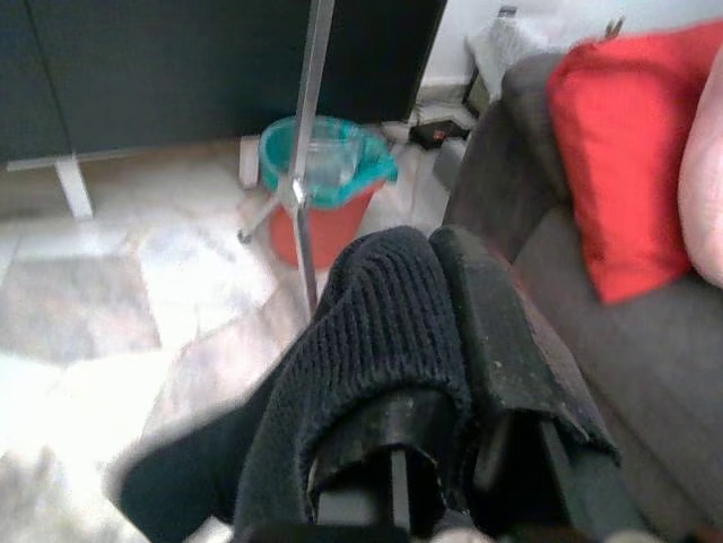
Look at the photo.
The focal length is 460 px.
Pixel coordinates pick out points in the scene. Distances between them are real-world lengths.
The distance separating the point at (298, 302) and the point at (686, 394) is roughly 69.4 cm.
Taking depth into account, the point at (498, 55) and the point at (643, 144) are 111.6 cm apart.
The z-distance from the camera to the point at (157, 362) is 83.6 cm.
The z-distance from the camera to the point at (298, 302) is 99.1 cm.
The point at (66, 50) lies at roughly 70.6 cm from the camera.
